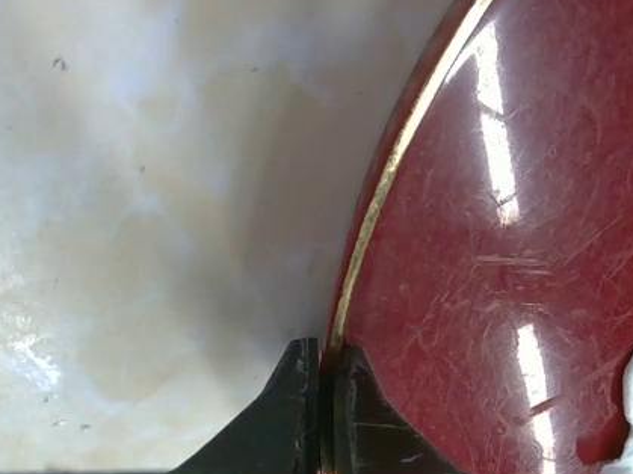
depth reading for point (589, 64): 136 millimeters.
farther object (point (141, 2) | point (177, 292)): Point (177, 292).
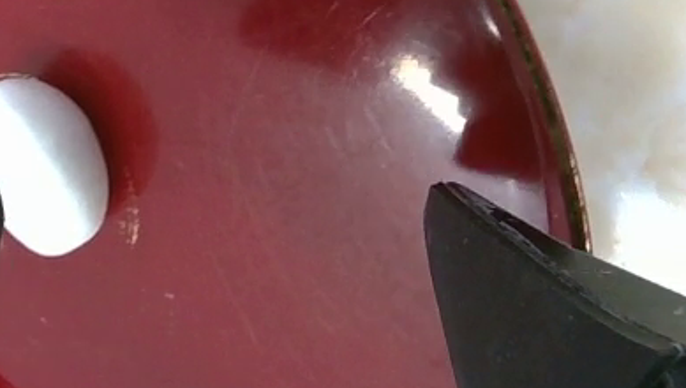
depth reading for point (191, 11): 174 millimeters.
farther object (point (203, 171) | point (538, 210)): Point (203, 171).
